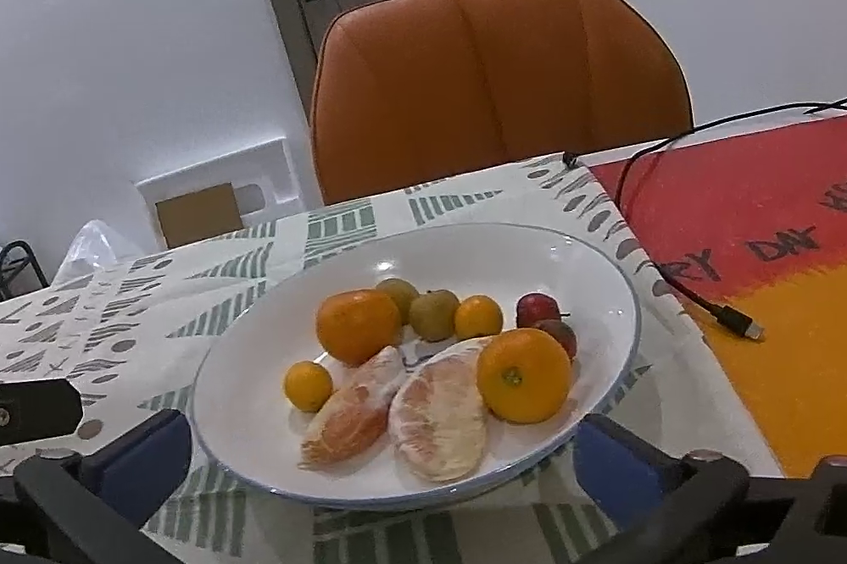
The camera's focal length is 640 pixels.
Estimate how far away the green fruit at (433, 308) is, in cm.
32.0
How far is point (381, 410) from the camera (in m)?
0.271
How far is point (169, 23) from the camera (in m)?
1.590
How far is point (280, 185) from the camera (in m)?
1.774
